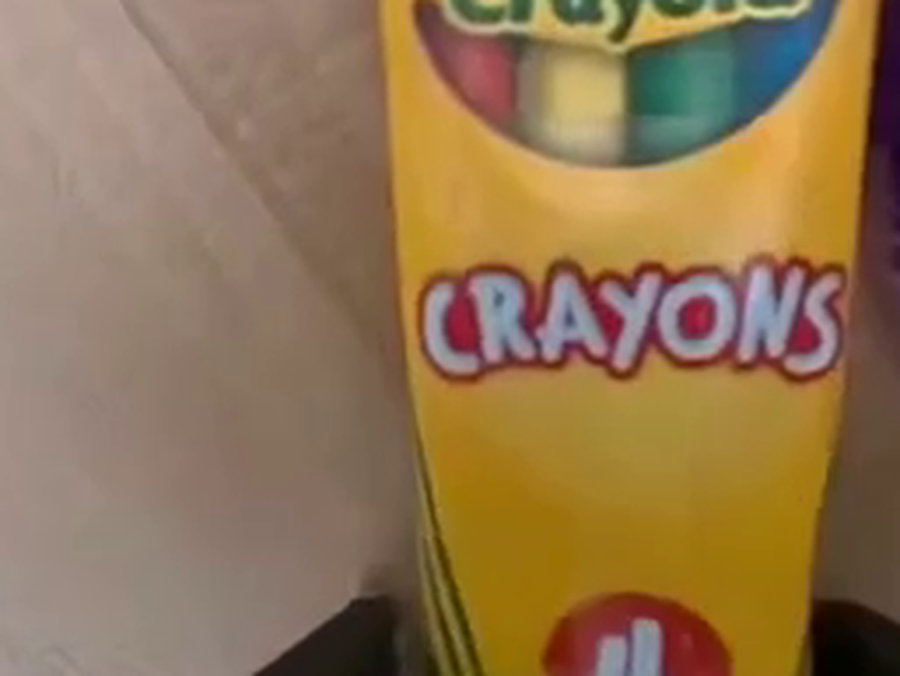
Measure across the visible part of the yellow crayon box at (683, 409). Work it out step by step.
Physical span: about 3.2 cm
Opposite edges: (411, 409), (838, 409)
Span in the image = 838 - 411 = 427 px
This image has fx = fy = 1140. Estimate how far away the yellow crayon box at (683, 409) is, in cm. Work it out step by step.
Depth = focal length * physical span / span in the image = 1140 * 3.2 / 427 = 8.5 cm
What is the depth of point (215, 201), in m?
0.10
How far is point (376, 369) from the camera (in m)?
0.10
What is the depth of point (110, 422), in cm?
10.1
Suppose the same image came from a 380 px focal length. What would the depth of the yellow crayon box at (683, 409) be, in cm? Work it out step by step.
Depth = focal length * physical span / span in the image = 380 * 3.2 / 427 = 2.8 cm
